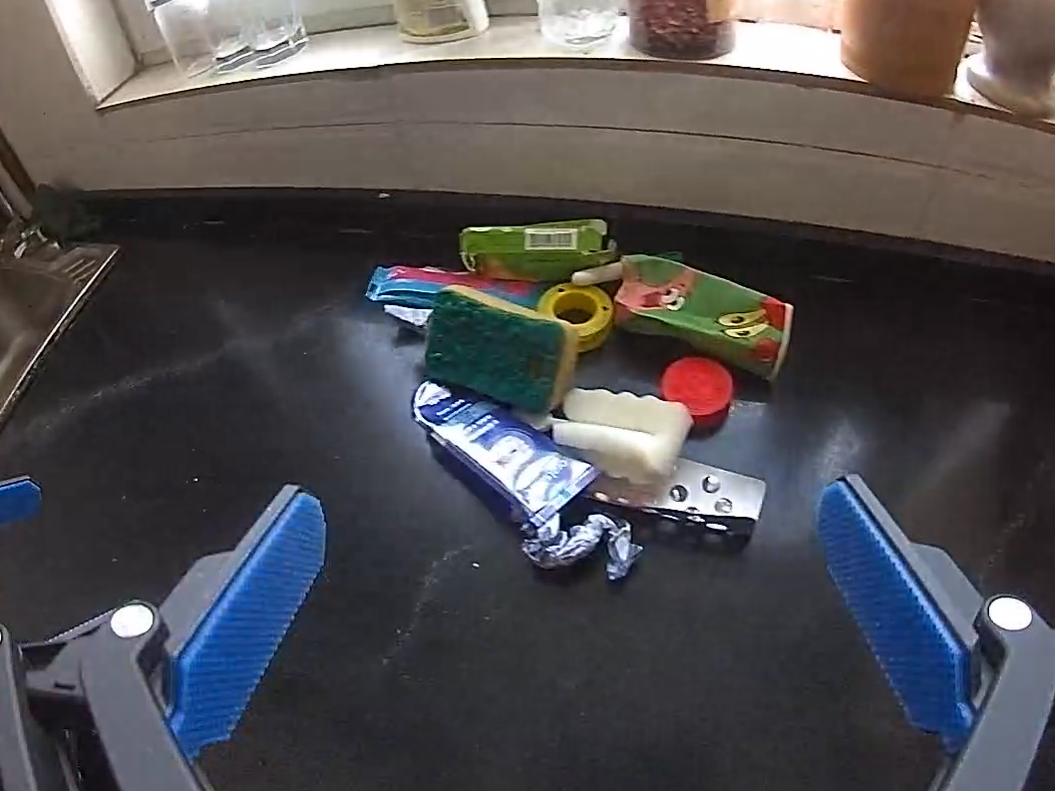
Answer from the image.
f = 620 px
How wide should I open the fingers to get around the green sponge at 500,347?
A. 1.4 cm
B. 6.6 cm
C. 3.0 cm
B. 6.6 cm
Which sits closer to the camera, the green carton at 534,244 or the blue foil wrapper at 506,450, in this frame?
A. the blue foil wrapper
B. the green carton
A. the blue foil wrapper
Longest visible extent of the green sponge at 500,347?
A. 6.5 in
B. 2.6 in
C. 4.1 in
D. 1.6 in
C. 4.1 in
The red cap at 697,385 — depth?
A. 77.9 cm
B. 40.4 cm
B. 40.4 cm
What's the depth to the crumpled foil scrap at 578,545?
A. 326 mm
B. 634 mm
A. 326 mm
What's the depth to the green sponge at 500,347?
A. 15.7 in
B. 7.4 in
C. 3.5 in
A. 15.7 in
